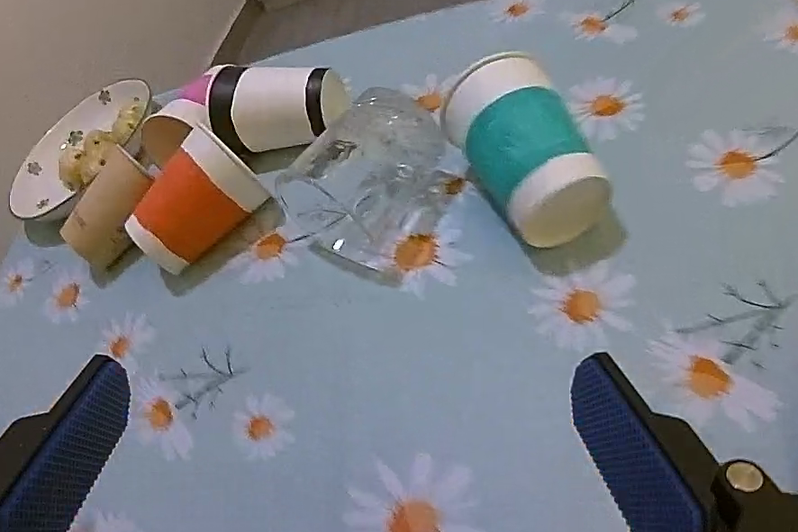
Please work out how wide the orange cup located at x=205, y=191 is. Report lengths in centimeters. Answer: 6
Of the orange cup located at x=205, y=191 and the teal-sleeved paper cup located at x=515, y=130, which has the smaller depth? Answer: teal-sleeved paper cup
